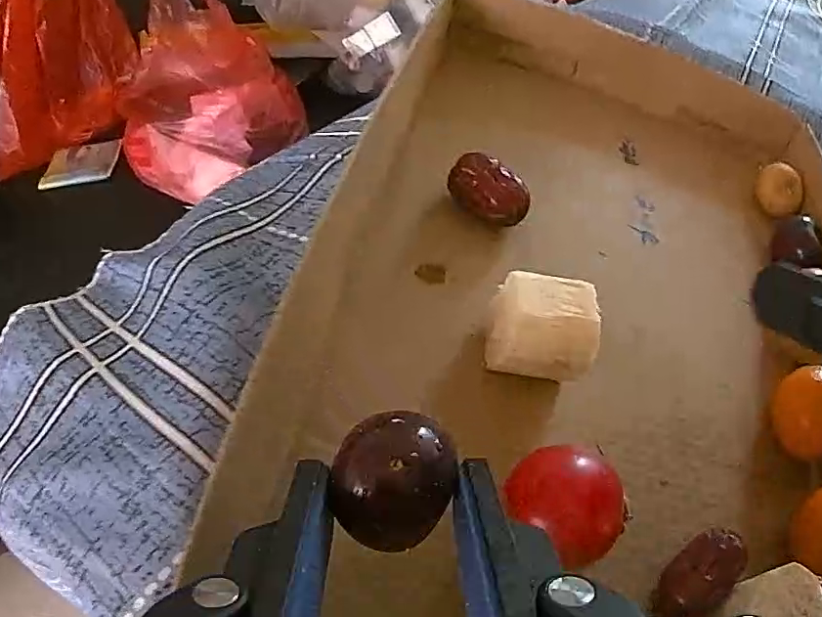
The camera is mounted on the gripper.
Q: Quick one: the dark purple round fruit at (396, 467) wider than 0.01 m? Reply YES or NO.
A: YES
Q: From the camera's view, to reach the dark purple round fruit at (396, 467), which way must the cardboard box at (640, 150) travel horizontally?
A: left
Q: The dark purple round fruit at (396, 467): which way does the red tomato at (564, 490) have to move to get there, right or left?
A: left
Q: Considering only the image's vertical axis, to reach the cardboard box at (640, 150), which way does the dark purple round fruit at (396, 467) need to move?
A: up
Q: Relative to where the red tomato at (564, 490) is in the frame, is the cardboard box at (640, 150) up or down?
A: up
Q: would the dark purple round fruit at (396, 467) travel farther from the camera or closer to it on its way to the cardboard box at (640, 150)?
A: farther
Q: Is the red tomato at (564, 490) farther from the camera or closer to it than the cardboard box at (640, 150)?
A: closer
